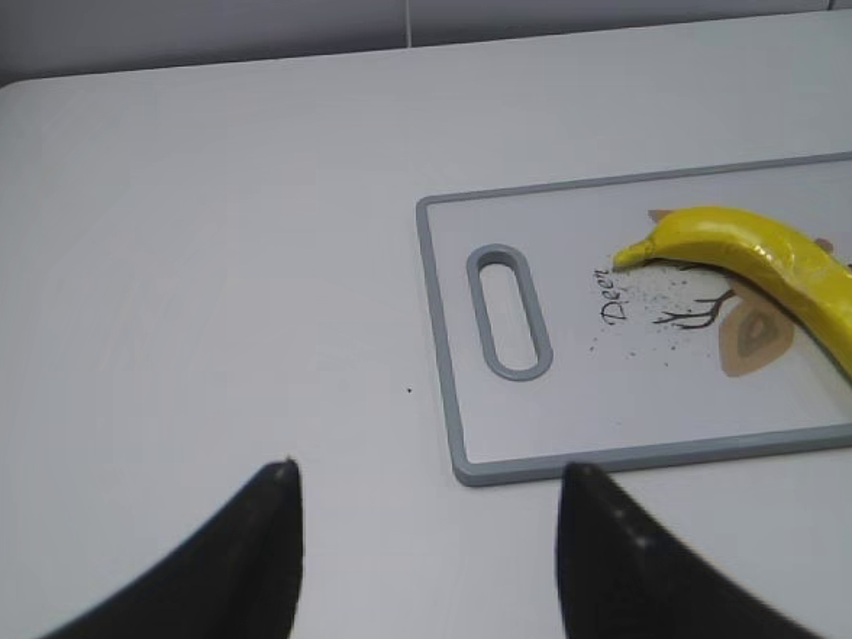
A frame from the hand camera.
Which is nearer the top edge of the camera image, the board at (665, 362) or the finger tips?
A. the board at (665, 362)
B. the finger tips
A.

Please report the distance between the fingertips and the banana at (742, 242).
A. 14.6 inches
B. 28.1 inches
A.

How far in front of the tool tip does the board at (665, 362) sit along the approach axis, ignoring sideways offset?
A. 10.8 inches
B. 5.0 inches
A.

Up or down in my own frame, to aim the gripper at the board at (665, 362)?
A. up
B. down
B.

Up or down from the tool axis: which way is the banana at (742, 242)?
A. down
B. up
A.

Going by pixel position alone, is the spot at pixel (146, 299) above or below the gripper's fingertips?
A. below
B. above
B.

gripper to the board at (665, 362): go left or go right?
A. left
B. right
B.

